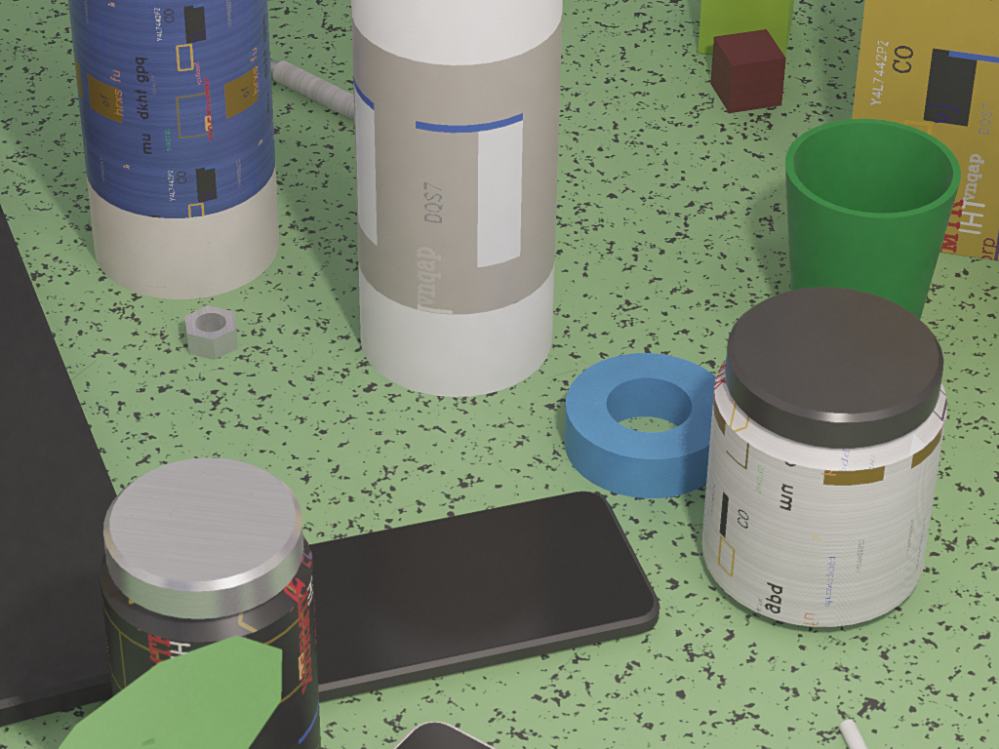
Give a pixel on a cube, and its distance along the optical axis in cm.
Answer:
[747, 70], 117.0 cm

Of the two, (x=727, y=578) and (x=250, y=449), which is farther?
(x=250, y=449)

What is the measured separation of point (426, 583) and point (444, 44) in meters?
0.188

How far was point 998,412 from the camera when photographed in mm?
1022

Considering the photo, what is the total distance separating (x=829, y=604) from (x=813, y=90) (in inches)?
13.84

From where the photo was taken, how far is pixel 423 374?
102.1 cm

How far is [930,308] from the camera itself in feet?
3.518

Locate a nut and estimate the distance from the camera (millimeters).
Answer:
[211,332], 1039 millimeters

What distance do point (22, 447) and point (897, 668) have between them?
327mm

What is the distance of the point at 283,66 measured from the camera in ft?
3.903

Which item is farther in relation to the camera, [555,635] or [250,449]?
[250,449]

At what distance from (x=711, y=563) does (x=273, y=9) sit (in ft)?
1.407

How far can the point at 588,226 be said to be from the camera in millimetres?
1114

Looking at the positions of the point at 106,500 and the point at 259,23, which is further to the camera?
the point at 259,23

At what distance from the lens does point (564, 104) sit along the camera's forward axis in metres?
1.186

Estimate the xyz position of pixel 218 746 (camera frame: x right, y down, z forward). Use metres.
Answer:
(-0.057, 0.076, 0.541)

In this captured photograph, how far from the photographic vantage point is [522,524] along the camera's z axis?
3.140 feet

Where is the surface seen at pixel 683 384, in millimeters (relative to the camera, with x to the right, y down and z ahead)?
(69, 4, 1003)

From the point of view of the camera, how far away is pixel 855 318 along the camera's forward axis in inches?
35.71
